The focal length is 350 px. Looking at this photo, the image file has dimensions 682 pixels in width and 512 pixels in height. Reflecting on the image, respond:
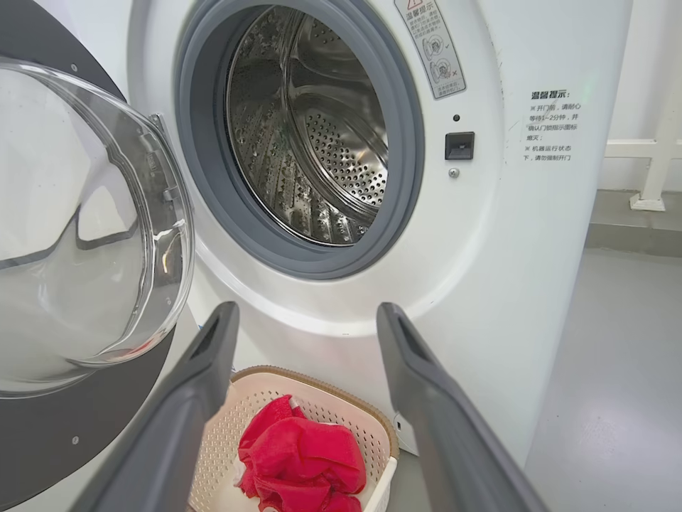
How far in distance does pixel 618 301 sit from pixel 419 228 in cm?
78.4

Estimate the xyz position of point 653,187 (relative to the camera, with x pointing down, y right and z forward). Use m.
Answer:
(-0.195, 0.898, 1.118)

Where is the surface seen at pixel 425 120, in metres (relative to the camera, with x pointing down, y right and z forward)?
(-0.122, 0.075, 0.340)

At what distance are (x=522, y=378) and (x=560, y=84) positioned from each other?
27.9cm

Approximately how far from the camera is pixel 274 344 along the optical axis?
609mm

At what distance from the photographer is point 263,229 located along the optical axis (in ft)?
1.916

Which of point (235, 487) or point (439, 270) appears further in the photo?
point (235, 487)

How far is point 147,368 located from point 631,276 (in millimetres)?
1153

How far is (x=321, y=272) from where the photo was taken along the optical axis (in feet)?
1.624

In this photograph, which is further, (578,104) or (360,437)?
(360,437)

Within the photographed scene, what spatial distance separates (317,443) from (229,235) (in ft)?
1.143

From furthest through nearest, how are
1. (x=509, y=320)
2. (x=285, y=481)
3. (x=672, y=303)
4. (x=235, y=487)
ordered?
(x=672, y=303) → (x=235, y=487) → (x=285, y=481) → (x=509, y=320)

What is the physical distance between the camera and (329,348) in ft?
1.745

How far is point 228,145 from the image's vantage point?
0.583 meters

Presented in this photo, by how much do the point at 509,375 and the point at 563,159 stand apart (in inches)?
9.01

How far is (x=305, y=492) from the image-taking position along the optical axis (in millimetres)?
442

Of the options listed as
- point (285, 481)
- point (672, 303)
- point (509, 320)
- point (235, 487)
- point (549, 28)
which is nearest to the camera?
point (549, 28)

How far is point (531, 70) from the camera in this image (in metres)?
0.272

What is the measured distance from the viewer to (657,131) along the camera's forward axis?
3.532 feet

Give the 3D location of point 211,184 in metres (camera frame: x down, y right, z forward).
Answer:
(-0.114, -0.208, 0.551)

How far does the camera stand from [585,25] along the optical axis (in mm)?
248

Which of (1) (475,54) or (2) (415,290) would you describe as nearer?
(1) (475,54)

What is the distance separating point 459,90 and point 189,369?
12.46 inches
